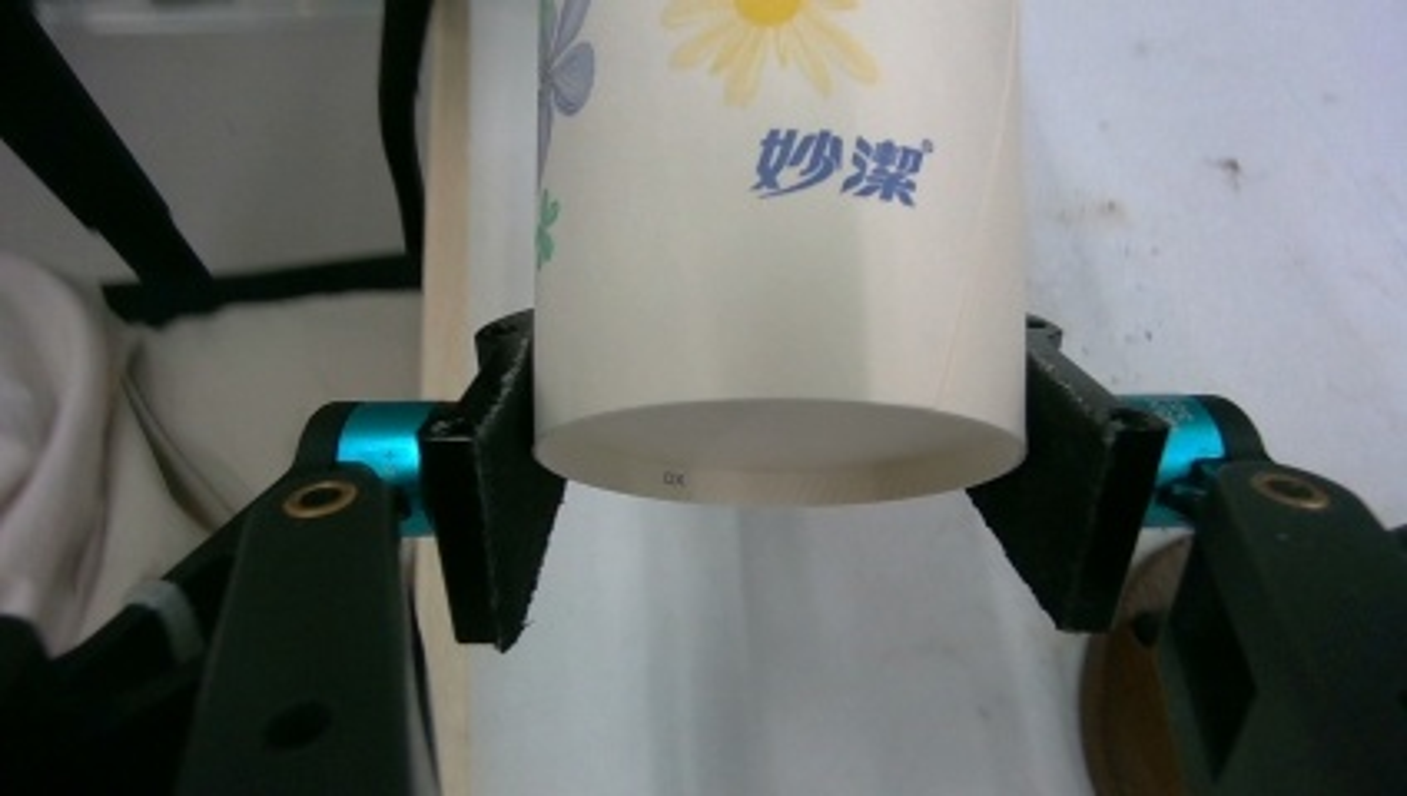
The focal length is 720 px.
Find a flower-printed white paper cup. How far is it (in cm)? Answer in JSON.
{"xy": [784, 283], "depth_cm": 7.0}
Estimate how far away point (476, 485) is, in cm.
7.9
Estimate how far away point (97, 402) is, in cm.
31.0
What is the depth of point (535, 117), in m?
0.256
